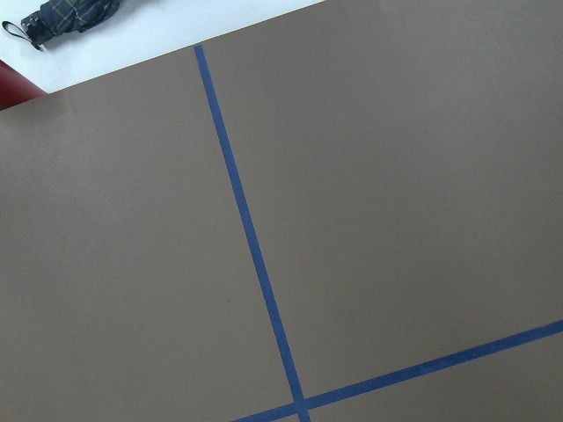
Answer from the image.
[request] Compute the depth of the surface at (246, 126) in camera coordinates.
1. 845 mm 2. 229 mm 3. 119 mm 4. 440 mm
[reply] 4. 440 mm
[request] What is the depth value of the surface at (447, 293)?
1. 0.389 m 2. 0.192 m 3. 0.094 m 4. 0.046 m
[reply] 1. 0.389 m
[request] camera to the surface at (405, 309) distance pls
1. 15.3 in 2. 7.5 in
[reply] 1. 15.3 in
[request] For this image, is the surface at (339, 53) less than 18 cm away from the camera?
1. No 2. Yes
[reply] 1. No
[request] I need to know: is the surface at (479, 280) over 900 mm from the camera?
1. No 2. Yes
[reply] 1. No
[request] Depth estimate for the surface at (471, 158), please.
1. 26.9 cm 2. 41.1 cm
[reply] 2. 41.1 cm
